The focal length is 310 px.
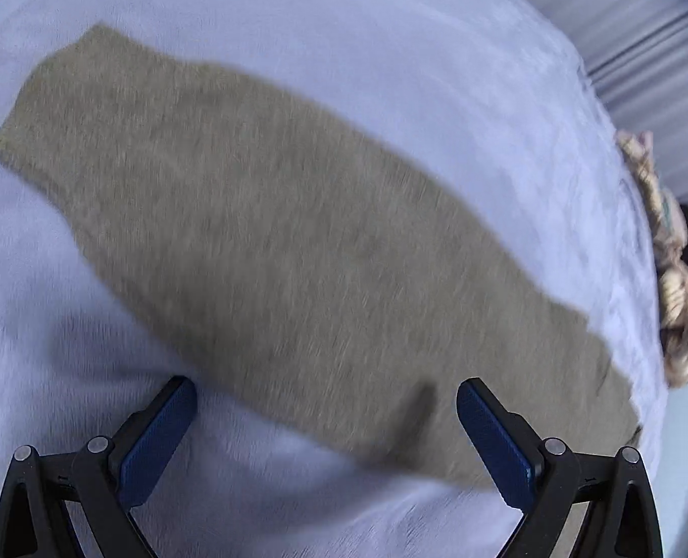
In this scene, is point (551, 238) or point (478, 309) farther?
point (551, 238)

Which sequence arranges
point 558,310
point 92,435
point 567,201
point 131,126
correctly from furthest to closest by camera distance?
point 567,201, point 558,310, point 131,126, point 92,435

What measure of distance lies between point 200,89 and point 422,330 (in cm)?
13.5

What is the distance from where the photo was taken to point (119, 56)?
0.085 m

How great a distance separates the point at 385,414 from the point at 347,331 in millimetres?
36

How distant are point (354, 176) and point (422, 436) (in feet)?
0.365

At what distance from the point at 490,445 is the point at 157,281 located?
4.57 inches

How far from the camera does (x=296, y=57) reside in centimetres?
12.3

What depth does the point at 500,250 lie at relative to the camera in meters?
0.155

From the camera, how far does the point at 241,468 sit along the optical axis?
8.6 cm

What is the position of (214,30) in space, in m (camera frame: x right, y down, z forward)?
(-0.061, -0.124, 0.107)

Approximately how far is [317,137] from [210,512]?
0.149 metres

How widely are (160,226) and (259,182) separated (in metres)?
0.038

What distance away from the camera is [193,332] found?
0.087 meters

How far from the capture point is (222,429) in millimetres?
87

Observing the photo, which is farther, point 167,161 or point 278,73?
point 278,73

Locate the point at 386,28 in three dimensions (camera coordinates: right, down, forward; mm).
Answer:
(33, -176, 164)

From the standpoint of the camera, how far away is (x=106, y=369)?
0.073m

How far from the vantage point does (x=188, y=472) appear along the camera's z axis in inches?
3.09

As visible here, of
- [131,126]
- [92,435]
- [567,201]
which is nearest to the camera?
[92,435]

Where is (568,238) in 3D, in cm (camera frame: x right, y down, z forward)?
(19.0, -3.5, 21.1)

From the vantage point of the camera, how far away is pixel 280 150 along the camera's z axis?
4.34 inches

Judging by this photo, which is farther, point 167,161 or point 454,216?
point 454,216
